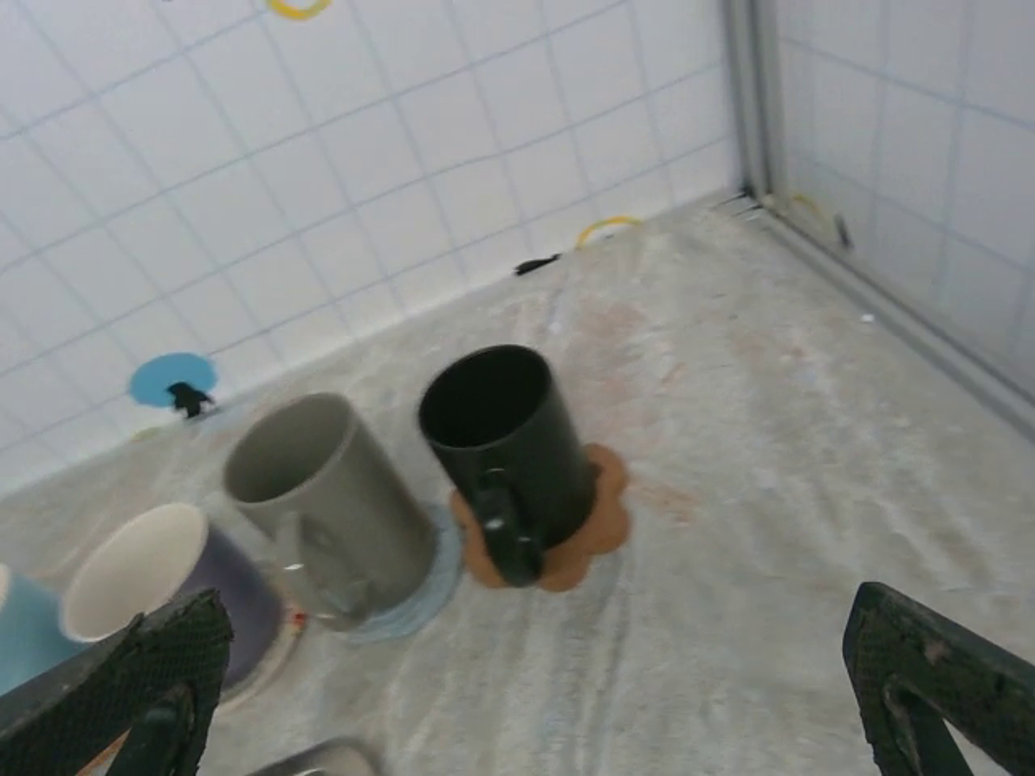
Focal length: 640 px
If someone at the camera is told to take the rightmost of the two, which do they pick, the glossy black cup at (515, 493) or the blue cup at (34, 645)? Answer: The glossy black cup
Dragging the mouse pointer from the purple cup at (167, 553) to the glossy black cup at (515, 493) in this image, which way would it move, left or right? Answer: Right
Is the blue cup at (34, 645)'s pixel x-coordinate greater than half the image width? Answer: No
